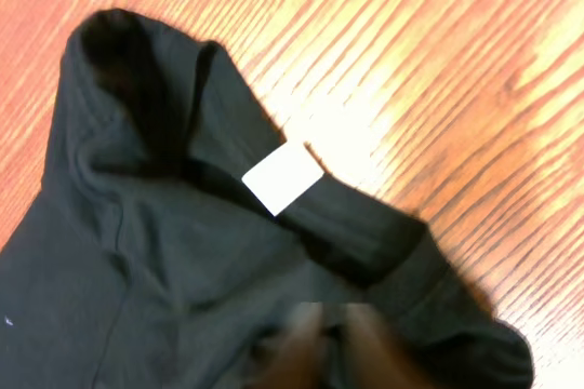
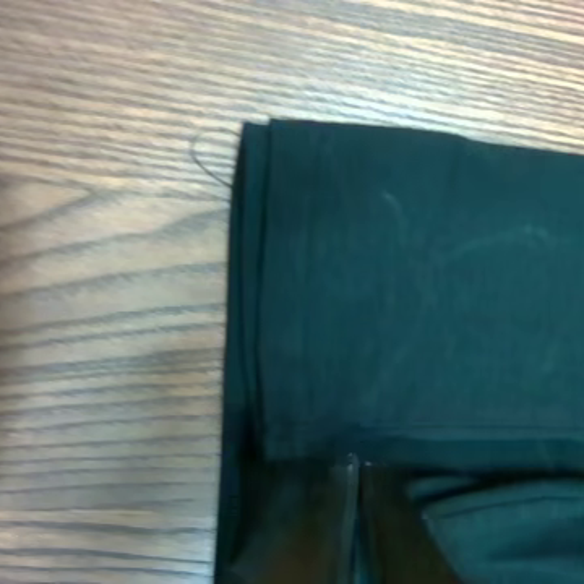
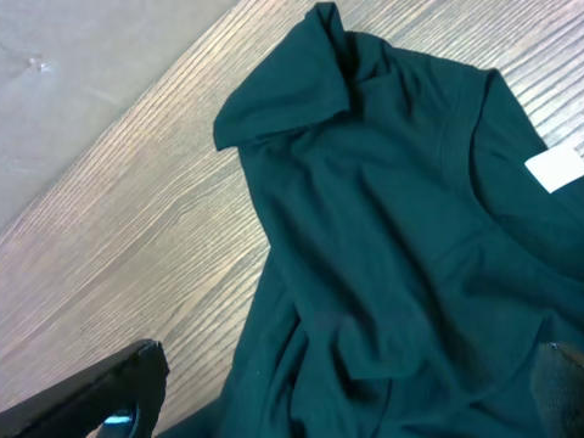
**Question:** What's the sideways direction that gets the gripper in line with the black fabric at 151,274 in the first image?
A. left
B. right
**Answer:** A. left

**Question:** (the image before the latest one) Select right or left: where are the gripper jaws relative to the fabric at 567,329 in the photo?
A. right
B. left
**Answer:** B. left

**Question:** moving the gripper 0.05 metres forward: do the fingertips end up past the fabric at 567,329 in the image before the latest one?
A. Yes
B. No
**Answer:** B. No

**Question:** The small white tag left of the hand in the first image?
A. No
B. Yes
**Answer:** B. Yes

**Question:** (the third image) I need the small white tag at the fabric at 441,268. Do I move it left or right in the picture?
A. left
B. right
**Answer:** A. left

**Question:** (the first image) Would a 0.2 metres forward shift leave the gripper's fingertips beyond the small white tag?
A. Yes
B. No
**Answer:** A. Yes

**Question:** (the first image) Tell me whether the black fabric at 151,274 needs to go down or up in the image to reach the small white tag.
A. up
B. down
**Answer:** A. up

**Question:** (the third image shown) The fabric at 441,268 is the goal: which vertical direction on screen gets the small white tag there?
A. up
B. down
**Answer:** B. down

